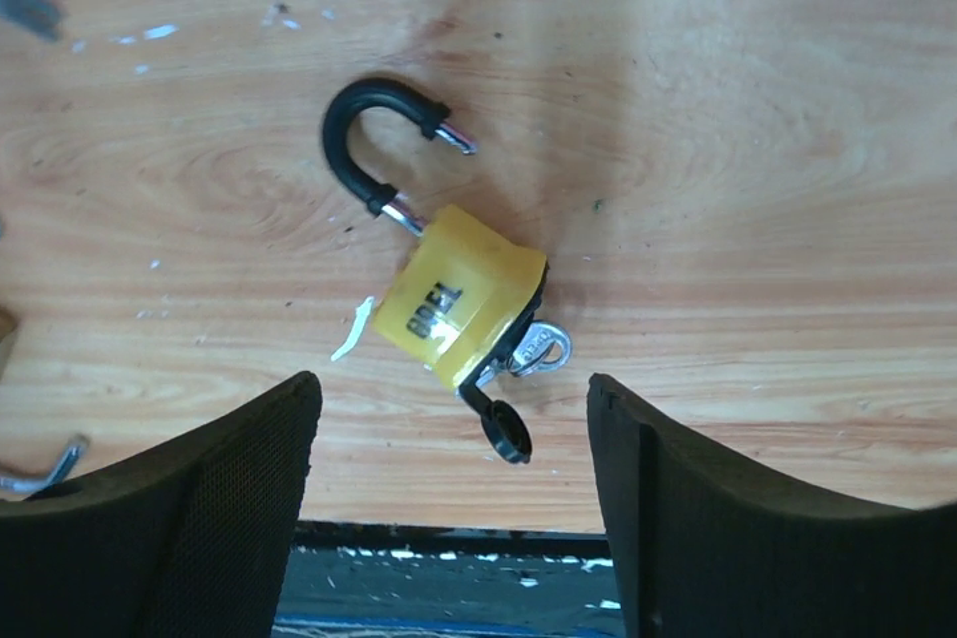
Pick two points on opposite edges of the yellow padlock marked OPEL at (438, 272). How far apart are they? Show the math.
Physical size ≈ 4.4 cm
Edge pixels: (374, 313), (499, 235)
Size in the image = √((499 - 374)² + (313 - 235)²) = 147 px
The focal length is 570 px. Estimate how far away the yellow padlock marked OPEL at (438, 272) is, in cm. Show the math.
Depth = focal length × physical size / size in the image = 570 × 4.4 / 147 = 17.1 cm
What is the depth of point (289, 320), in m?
0.208
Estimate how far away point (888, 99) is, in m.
0.146
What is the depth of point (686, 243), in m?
0.174
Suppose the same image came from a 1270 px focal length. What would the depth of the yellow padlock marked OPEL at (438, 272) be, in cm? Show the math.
Depth = focal length × physical size / size in the image = 1270 × 4.4 / 147 = 38.0 cm
